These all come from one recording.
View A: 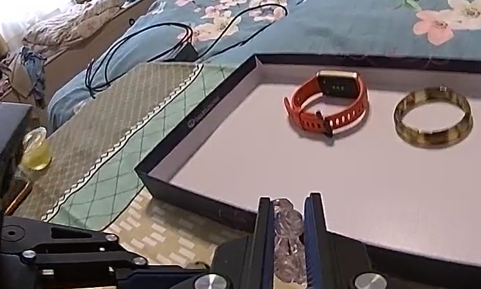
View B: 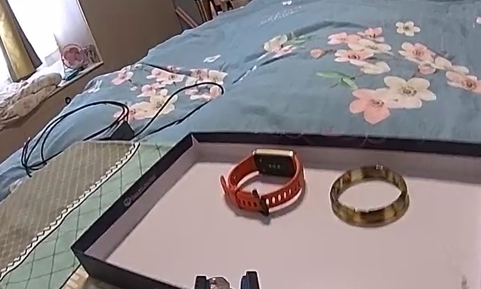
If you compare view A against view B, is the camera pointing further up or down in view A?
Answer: down
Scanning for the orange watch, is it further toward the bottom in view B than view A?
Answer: yes
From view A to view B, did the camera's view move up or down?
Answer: up
